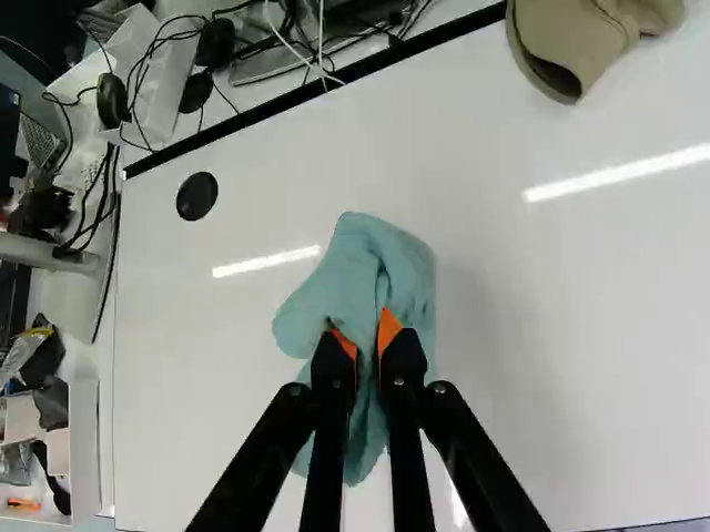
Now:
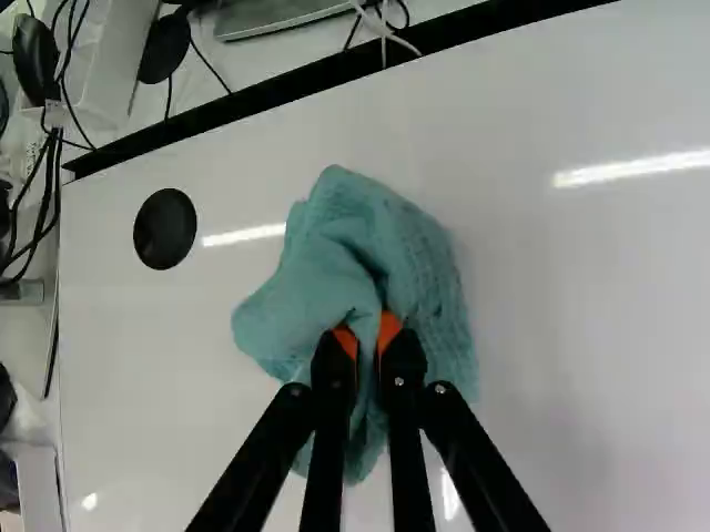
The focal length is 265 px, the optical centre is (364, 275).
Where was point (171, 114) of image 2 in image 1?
[202, 129]
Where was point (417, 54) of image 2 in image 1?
[343, 84]
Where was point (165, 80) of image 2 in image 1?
[198, 109]
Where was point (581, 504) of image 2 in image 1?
[437, 297]
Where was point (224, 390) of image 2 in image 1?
[236, 282]
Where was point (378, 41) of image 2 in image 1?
[320, 79]
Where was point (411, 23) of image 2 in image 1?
[335, 69]
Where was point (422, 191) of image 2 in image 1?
[346, 151]
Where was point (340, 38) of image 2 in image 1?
[299, 79]
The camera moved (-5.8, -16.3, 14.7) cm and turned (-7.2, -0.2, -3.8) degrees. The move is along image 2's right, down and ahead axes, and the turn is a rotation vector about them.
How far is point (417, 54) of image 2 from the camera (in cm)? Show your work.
Match in image 1: (343, 84)
Lens distortion: small
With the camera's turn undone = (343, 84) rotated by (7.2, 0.2, 3.8) degrees = (357, 27)
Disparity in x = 357 - 417 = -60 px
Pixels from centre = 357 - 364 = -7 px
Depth = (focal length * move right - pixels from centre * move ahead) / disparity = (265 * (-5.8) - (-7) * 14.7) / (-60) = (-1537 - (-102.9)) / (-60) = -1434.1 / (-60) = 23.9 cm
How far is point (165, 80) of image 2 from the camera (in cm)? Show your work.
Match in image 1: (198, 109)
Lens distortion: small
With the camera's turn undone = (198, 109) rotated by (7.2, 0.2, 3.8) degrees = (197, 47)
Disparity in y = 47 - 80 = -33 px
Pixels from centre = 47 - 275 = -228 px
Depth = (focal length * move down - pixels from centre * move ahead) / disparity = (265 * (-16.3) - (-228) * 14.7) / (-33) = (-4319.5 - (-3351.6)) / (-33) = -967.9 / (-33) = 29.3 cm
